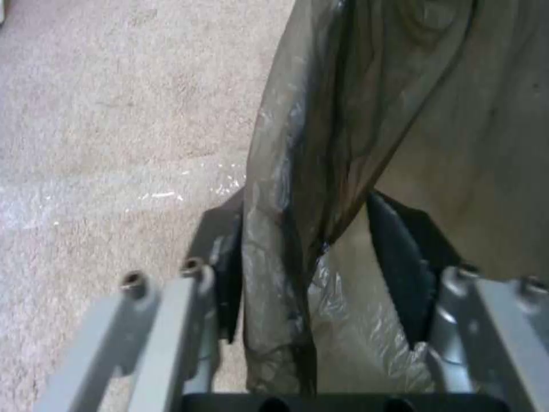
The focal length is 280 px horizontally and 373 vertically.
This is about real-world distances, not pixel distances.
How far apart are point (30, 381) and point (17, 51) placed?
32.3cm

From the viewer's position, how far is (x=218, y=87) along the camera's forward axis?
0.380 meters

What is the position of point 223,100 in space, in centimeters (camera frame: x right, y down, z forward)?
(-6.6, -10.7, 37.4)

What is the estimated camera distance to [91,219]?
309mm

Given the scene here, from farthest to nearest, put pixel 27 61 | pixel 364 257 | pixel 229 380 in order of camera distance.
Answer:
pixel 27 61, pixel 364 257, pixel 229 380

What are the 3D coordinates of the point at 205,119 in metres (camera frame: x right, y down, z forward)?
(-0.088, -0.086, 0.362)

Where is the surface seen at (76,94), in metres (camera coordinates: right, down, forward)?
(-0.255, -0.110, 0.360)

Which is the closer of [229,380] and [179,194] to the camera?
[229,380]

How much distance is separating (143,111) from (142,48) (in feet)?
0.275

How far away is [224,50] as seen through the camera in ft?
1.313

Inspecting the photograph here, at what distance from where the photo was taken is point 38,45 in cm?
38.0

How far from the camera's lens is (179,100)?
0.368m

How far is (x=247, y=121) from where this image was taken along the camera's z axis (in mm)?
366

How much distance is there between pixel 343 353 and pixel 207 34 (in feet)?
1.204

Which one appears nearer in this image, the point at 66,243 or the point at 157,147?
the point at 66,243

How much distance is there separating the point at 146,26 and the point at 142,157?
0.549ft

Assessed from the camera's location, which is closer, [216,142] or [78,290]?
[78,290]

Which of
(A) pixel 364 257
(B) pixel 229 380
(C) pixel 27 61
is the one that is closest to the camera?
(B) pixel 229 380

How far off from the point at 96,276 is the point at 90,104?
0.174 m

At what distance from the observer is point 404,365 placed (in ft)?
0.948

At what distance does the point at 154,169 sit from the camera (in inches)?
13.12

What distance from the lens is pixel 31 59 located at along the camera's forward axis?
14.65 inches

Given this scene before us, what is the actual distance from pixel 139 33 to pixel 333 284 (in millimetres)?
370
